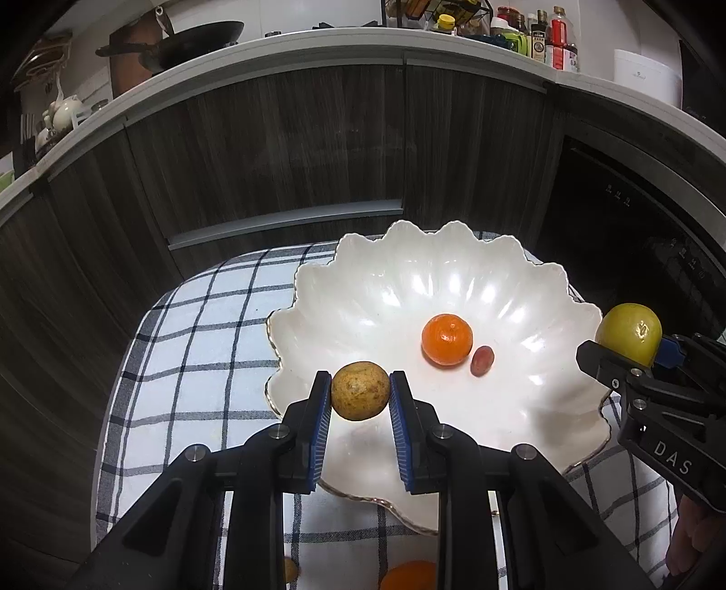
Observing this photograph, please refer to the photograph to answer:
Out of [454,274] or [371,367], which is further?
[454,274]

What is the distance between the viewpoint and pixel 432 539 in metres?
0.142

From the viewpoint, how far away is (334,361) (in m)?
0.239

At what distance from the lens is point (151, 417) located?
8.06 inches

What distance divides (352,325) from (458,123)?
50.1 cm

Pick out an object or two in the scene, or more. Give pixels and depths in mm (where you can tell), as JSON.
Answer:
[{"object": "small brown speckled fruit", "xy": [360, 390], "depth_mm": 108}, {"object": "green apple", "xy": [629, 334]}, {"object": "white scalloped bowl", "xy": [363, 291], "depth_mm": 281}, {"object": "small reddish grape", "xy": [482, 361], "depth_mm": 222}, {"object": "orange mandarin", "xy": [447, 340], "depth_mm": 220}, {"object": "checked cloth", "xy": [195, 345], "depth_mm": 268}]

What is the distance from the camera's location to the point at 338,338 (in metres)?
0.254

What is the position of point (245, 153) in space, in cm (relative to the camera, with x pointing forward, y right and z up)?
(46.6, -22.9, 31.3)

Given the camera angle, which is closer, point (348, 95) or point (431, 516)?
point (431, 516)

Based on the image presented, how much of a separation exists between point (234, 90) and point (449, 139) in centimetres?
44.8

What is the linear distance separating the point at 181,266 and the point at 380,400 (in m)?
0.717

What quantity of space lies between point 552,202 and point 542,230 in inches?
3.55

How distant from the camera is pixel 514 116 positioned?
44.6 centimetres

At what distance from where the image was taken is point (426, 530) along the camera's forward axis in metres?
0.100

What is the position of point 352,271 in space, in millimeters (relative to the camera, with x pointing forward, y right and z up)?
(277, -6, 37)

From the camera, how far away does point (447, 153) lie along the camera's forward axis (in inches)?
20.39

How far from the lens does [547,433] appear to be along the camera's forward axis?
0.554 ft

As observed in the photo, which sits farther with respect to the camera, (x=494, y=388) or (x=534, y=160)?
(x=534, y=160)
